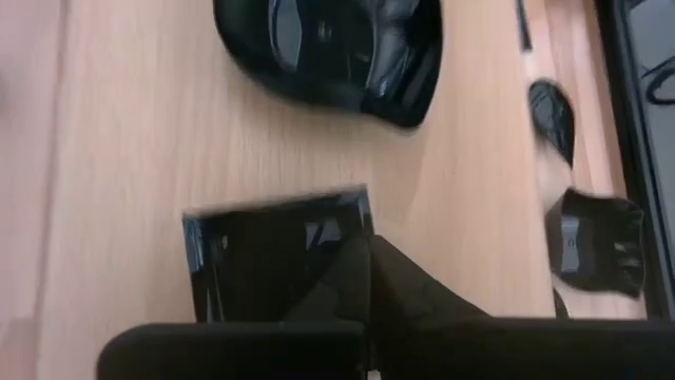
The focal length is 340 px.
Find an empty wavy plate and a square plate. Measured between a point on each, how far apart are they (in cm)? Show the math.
Empty wavy plate: pixel (338, 48), depth: about 11.9 cm
Square plate: pixel (276, 259), depth: about 11.6 cm
Difference in the image plane: about 7.6 cm
Depth difference = 11.9 - 11.6 = 0.3 cm
Total distance = sqrt(difference in the image plane^2 + depth difference^2) = sqrt(7.6^2 + 0.3^2) = 7.6 cm
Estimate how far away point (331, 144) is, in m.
0.138
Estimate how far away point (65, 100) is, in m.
0.119
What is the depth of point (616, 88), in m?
0.361
